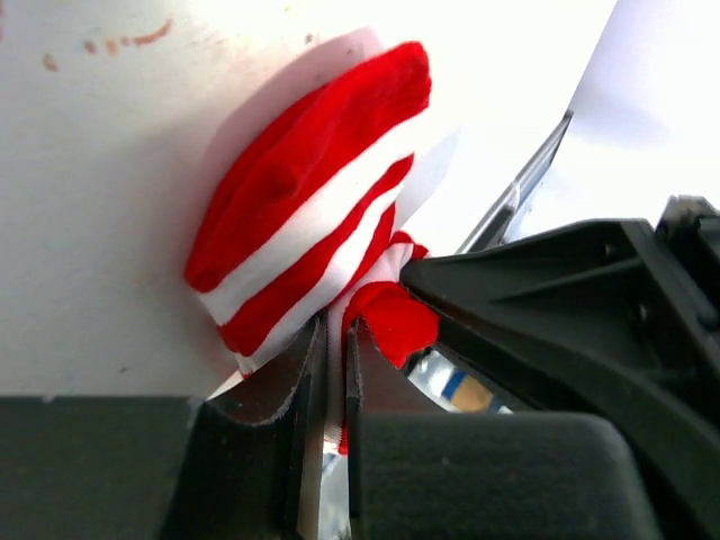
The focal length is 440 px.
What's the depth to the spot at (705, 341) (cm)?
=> 10.7
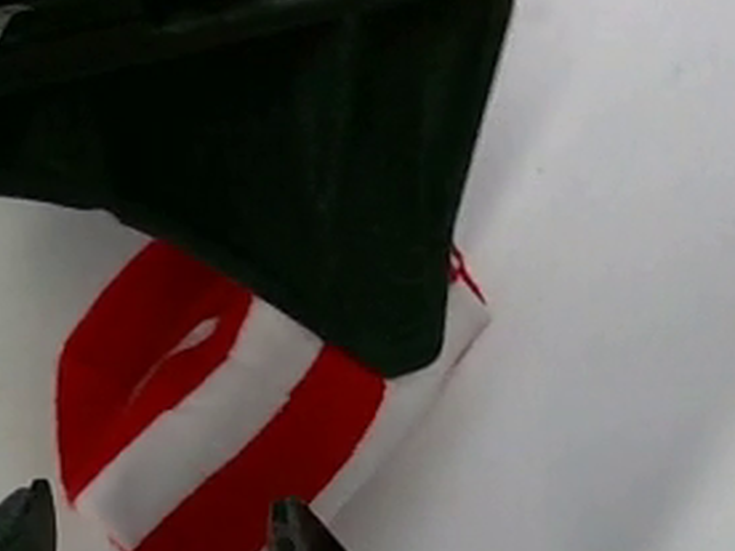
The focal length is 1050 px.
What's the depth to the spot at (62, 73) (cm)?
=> 12.6
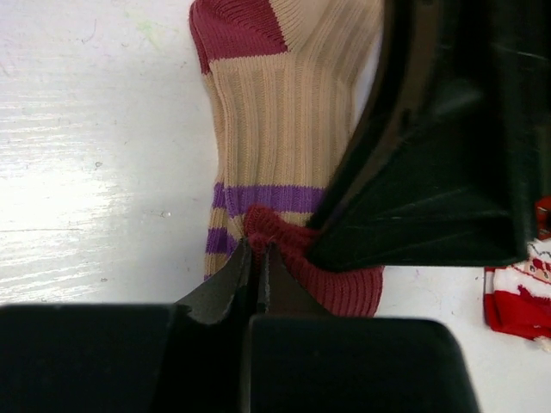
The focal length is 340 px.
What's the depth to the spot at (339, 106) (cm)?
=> 17.7
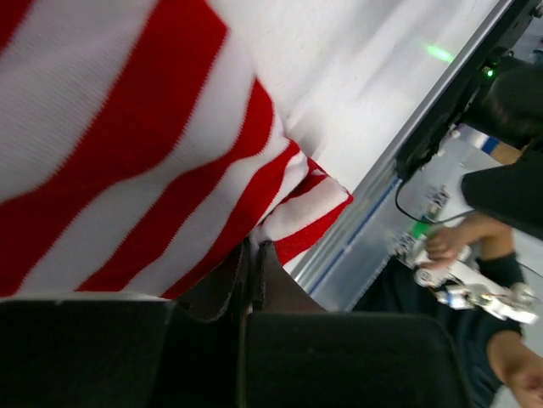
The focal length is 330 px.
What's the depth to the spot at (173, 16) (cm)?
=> 6.3
